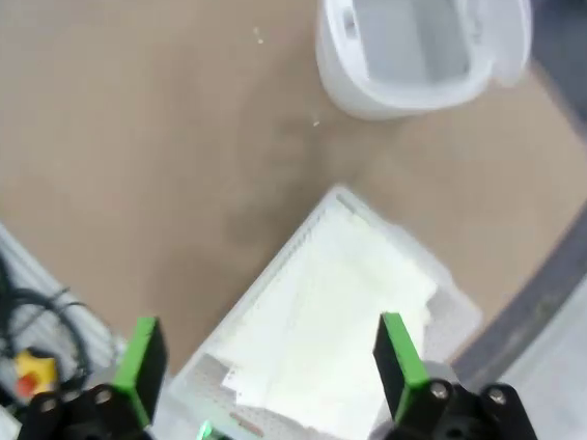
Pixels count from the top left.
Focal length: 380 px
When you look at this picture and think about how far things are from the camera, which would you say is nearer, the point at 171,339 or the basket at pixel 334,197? basket at pixel 334,197
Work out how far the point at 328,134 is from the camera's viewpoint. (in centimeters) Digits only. 39.3
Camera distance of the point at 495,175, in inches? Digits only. 15.9
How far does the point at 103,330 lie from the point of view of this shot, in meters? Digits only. 0.591
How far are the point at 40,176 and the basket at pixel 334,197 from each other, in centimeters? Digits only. 36.0
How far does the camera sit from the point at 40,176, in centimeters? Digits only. 39.7
